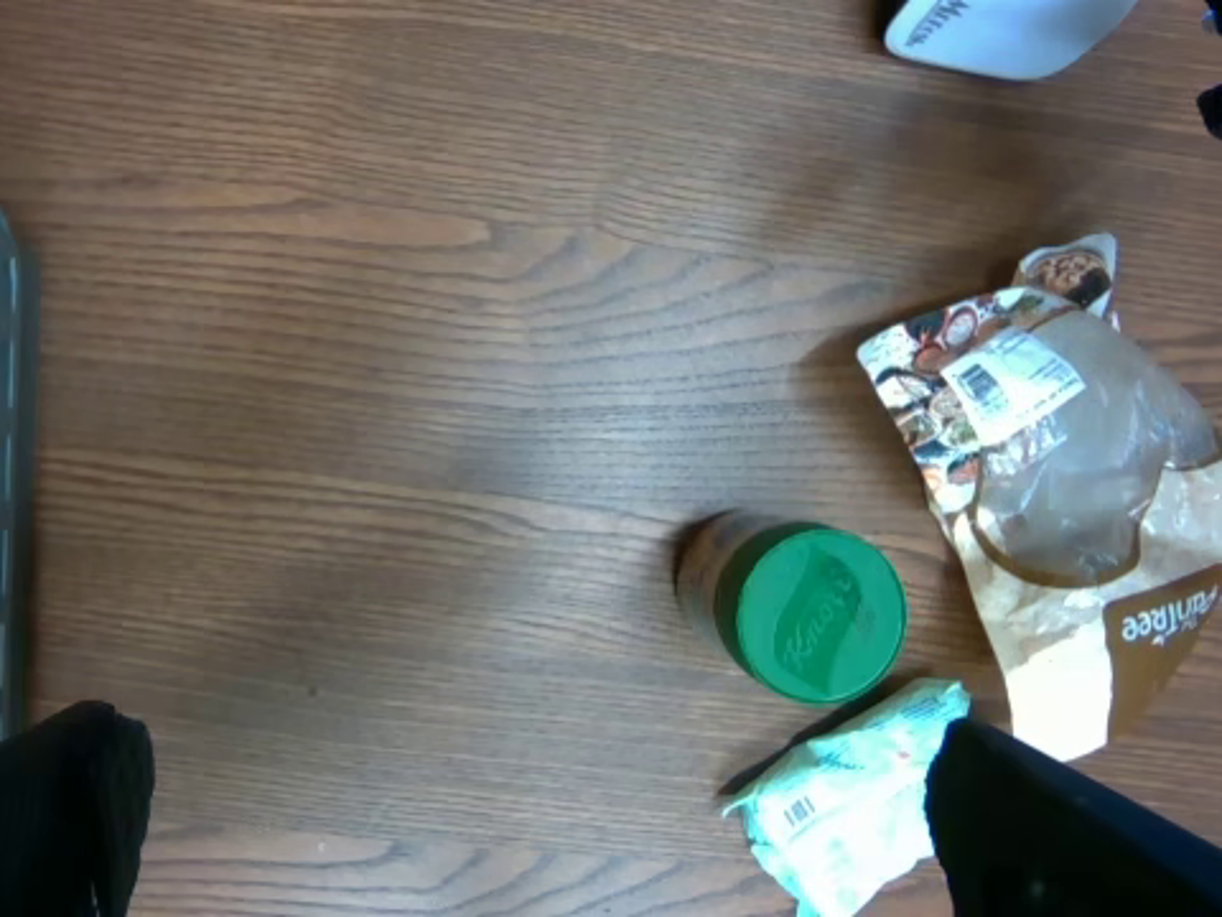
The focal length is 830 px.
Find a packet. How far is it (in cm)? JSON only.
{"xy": [1085, 495], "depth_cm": 35.8}
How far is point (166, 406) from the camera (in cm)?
36.1
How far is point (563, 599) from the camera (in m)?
0.379
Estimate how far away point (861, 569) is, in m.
0.303
